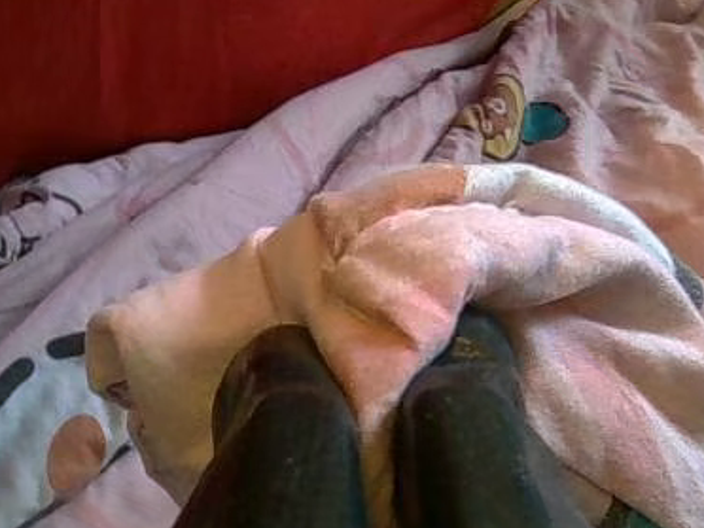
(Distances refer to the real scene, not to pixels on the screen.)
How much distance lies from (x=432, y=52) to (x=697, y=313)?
47.7cm

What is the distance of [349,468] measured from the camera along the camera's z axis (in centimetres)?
6.3

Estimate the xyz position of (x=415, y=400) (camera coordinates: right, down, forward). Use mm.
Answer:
(6, 13, 72)

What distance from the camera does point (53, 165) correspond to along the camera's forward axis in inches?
15.95

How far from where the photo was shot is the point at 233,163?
0.410 meters

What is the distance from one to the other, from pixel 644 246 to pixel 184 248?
0.912 feet

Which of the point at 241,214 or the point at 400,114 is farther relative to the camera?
the point at 400,114

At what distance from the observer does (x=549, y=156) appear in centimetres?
51.1

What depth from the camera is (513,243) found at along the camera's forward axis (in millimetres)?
98

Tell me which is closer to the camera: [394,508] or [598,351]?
[394,508]

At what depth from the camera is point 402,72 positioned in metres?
0.529

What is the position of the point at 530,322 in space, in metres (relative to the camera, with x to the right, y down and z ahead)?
(0.024, 0.008, 0.102)

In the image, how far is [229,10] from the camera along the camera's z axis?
0.393 metres

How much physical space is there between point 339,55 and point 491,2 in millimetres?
175

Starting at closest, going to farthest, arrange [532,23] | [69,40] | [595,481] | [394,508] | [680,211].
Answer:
[394,508] → [595,481] → [69,40] → [680,211] → [532,23]

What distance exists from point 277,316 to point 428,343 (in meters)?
0.030

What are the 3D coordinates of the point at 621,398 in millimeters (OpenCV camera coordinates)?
(37, 19, 103)

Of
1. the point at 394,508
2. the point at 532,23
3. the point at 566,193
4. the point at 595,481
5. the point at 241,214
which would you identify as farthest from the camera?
the point at 532,23

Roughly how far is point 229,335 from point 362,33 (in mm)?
424

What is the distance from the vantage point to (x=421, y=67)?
54.5 centimetres

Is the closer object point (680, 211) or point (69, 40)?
point (69, 40)

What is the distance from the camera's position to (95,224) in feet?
1.207

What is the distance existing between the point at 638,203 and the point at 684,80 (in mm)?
158
